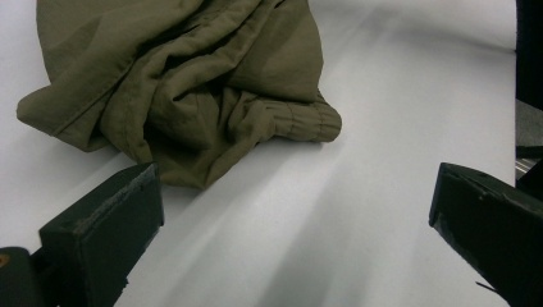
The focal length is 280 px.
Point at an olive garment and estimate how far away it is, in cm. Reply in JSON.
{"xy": [183, 76], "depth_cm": 10.5}
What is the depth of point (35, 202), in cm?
12.3
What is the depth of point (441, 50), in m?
0.27
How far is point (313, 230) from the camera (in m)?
0.14
